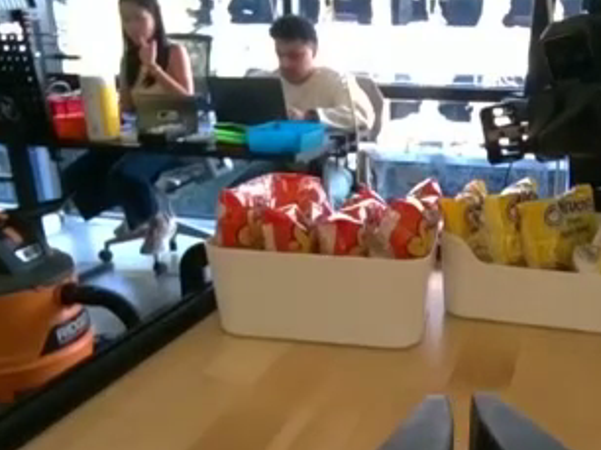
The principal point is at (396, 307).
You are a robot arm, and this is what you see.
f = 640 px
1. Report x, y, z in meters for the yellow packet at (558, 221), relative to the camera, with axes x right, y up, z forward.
(0.145, 0.077, 0.568)
